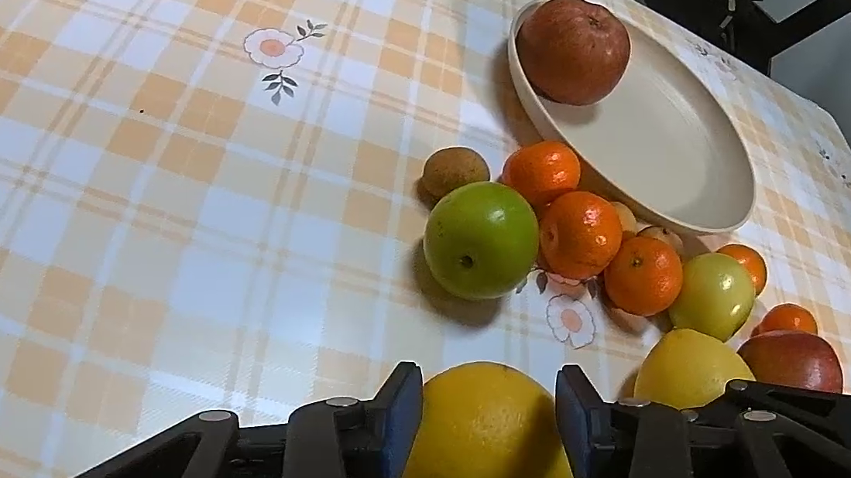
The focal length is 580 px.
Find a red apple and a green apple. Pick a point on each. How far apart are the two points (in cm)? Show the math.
Red apple: at (574, 46), depth ~ 30.4 cm
Green apple: at (479, 245), depth ~ 21.2 cm
Gap in the image plane ~ 12.0 cm
Depth gap = 30.4 - 21.2 = 9.2 cm
Distance = sqrt(gap in the image plane**2 + depth gap**2) = sqrt(12.0**2 + 9.2**2) = 15.1 cm
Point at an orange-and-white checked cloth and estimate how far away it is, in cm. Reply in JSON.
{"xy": [173, 78], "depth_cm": 22.7}
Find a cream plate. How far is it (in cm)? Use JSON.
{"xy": [660, 137], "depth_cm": 38.2}
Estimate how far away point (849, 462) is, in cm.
7.3
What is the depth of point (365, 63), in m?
0.291
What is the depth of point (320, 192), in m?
0.235
